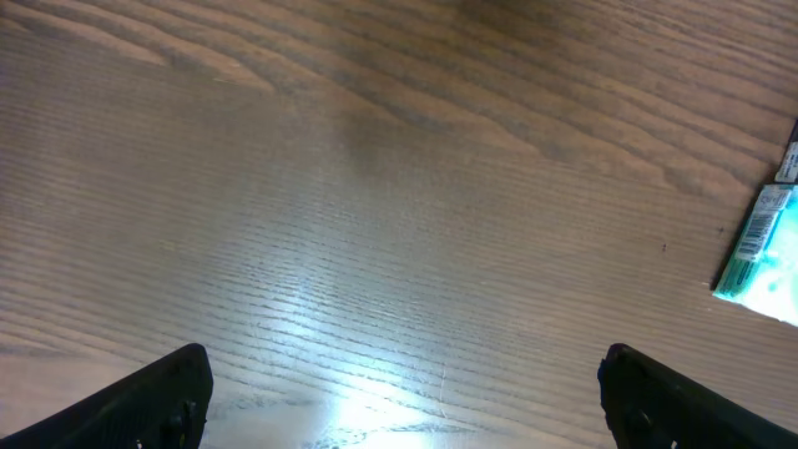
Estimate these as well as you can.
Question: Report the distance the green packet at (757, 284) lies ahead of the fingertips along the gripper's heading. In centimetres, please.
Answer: About 12.5cm.

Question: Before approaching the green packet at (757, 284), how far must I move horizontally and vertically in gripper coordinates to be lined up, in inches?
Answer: Right 8.2in; down 2.4in.

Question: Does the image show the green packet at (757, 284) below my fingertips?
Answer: No.

